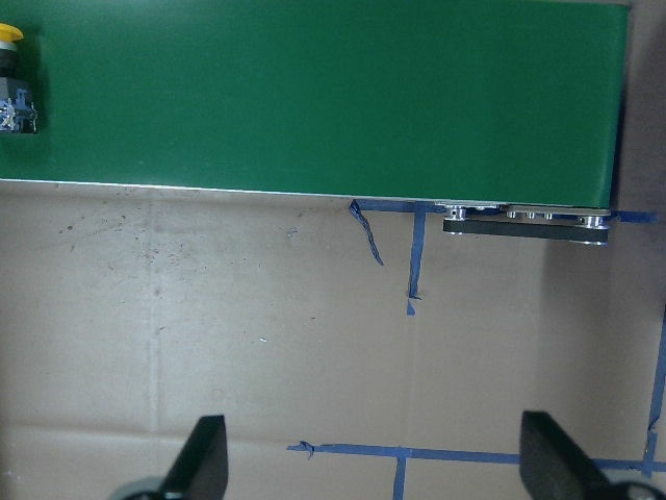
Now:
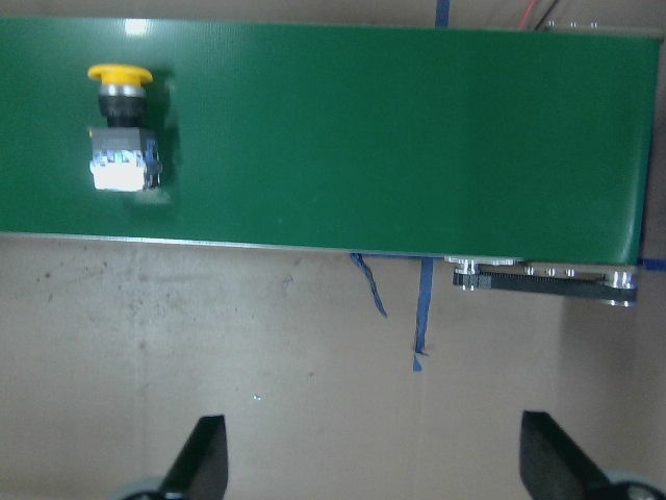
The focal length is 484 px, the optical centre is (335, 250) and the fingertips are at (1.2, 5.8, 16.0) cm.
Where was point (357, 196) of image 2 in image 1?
[357, 145]
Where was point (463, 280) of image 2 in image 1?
[452, 226]
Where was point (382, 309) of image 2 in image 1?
[378, 258]
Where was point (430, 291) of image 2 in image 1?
[422, 240]
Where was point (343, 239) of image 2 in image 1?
[344, 184]
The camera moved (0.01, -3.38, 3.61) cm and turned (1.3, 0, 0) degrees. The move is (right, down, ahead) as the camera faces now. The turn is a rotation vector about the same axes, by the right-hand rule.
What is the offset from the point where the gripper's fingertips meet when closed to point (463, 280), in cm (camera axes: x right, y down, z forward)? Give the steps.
In image 1: (452, 226)
Lens distortion: small
Without the rotation = (452, 226) rotated by (-1.3, 0, 0) degrees = (452, 237)
Disparity in y = 237 - 280 = -43 px
Pixels from centre = 237 - 250 = -13 px
Depth = (focal length × move down - pixels from centre × move ahead) / disparity = (484 × (-3.38) - (-13) × 3.61) / (-43) = (-1635.92 - (-46.93)) / (-43) = -1588.99 / (-43) = 37.0 cm
Right of the camera = (x - centre x) × depth / focal length = (463 - 335) × 37.0 / 484 = 9.8 cm
Down from the camera = (y - centre y) × depth / focal length = (280 - 250) × 37.0 / 484 = 2.3 cm
From the fingertips = (right, down, depth) - fingertips = (9.8, 2.3, 37.0) - (1.2, 5.8, 16.0) = (8.6, -3.5, 21.0) cm
Between the fingers? no
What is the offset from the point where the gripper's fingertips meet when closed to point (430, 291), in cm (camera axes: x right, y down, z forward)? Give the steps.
In image 1: (422, 240)
Lens distortion: small
Without the rotation = (422, 240) rotated by (-1.3, 0, 0) degrees = (422, 251)
Disparity in y = 251 - 291 = -40 px
Pixels from centre = 251 - 250 = 1 px
Depth = (focal length × move down - pixels from centre × move ahead) / disparity = (484 × (-3.38) - 1 × 3.61) / (-40) = (-1635.92 - 3.61) / (-40) = -1639.53 / (-40) = 41.0 cm
Right of the camera = (x - centre x) × depth / focal length = (430 - 335) × 41.0 / 484 = 8.0 cm
Down from the camera = (y - centre y) × depth / focal length = (291 - 250) × 41.0 / 484 = 3.5 cm
From the fingertips = (right, down, depth) - fingertips = (8.0, 3.5, 41.0) - (1.2, 5.8, 16.0) = (6.8, -2.3, 25.0) cm
Between the fingers? no
